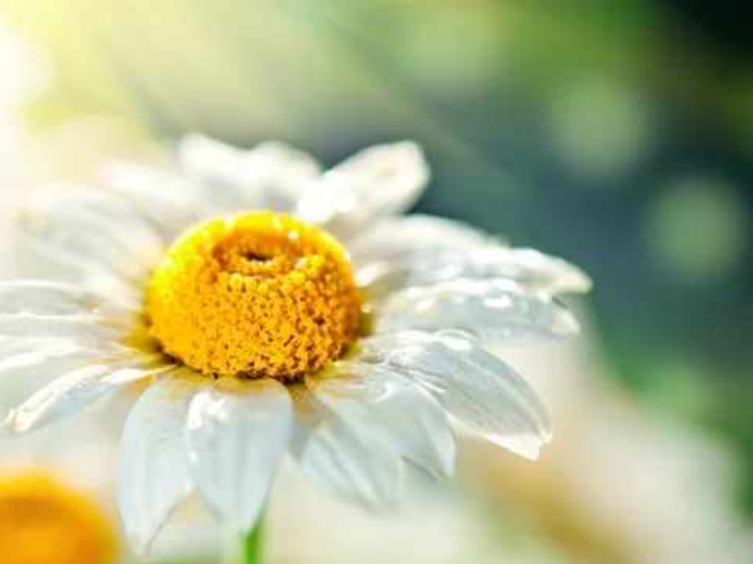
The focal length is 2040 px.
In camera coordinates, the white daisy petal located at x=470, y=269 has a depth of 15 centimetres.
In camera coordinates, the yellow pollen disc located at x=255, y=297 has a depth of 14 centimetres.
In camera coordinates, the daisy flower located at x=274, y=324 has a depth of 14 centimetres.
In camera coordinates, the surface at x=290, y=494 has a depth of 20 centimetres.
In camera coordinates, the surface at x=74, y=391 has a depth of 13 centimetres.
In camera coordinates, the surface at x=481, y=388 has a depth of 14 centimetres.
